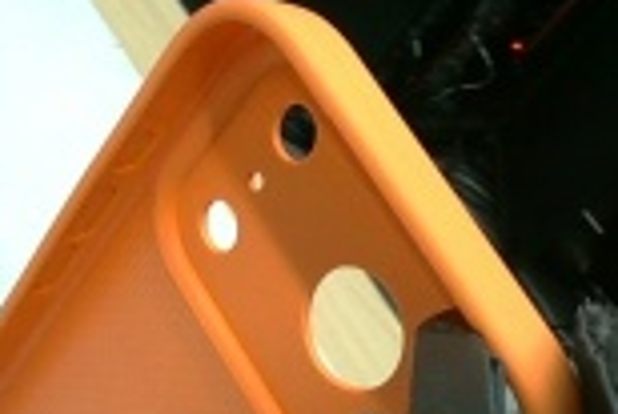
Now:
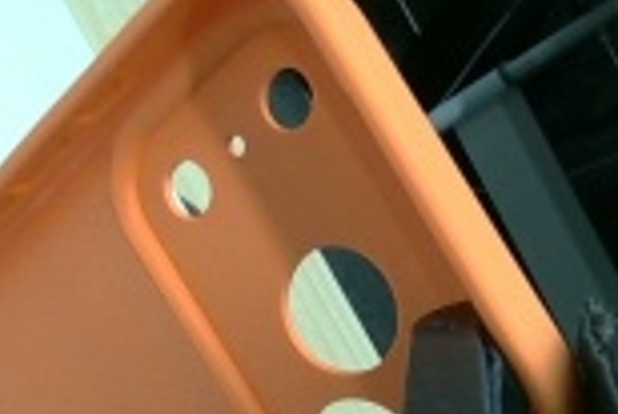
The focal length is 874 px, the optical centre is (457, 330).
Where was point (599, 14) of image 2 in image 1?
out of view
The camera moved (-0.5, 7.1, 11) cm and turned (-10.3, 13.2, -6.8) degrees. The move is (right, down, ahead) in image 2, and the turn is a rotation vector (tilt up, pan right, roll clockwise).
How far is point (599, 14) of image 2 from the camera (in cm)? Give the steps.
Same point in image 1: out of view, so can't triangulate
Depth ~ 141.1 cm
